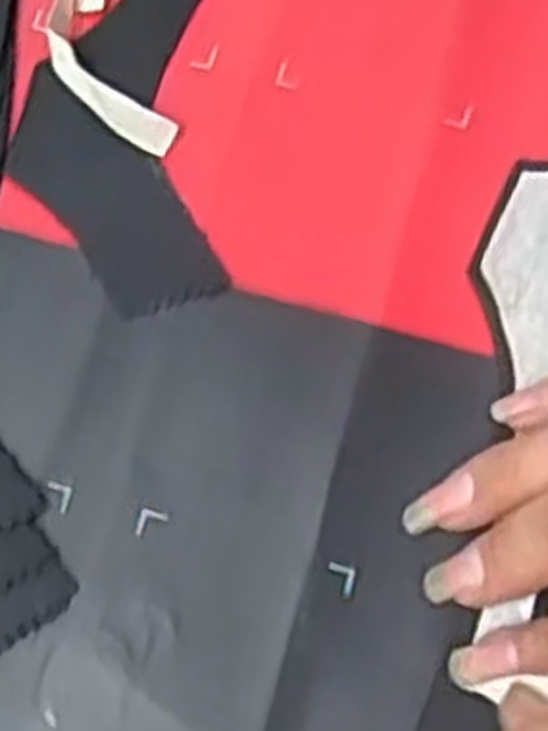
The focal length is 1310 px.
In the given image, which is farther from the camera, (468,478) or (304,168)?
(304,168)

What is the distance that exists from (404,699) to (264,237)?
0.116 metres

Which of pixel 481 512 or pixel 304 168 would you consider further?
pixel 304 168

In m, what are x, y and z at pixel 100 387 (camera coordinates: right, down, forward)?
(-0.043, 0.005, 0.332)

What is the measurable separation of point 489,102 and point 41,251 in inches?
4.93

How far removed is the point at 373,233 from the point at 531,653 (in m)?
0.107

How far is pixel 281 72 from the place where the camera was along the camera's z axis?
351 mm

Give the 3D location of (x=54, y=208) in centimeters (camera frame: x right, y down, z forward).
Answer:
(-5.8, -4.1, 34.4)

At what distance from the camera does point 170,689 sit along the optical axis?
31.2cm

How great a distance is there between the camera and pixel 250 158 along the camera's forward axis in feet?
1.130

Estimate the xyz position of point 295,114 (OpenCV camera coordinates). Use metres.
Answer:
(0.006, -0.067, 0.348)

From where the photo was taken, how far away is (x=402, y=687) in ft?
1.021

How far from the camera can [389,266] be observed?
333 mm

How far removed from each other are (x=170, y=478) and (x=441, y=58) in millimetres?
134

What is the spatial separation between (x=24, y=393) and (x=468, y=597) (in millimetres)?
118

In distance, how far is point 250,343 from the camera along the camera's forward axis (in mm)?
333

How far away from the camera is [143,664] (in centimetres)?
31.3

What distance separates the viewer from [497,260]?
33.3 cm

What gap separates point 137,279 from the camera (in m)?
0.338

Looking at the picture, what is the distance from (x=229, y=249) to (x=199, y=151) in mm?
29
